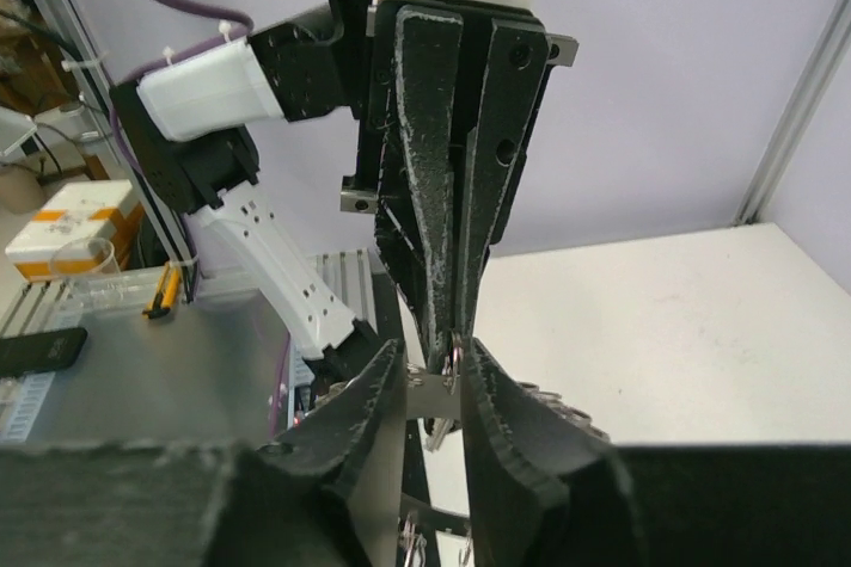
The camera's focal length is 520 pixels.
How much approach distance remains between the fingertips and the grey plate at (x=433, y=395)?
6 mm
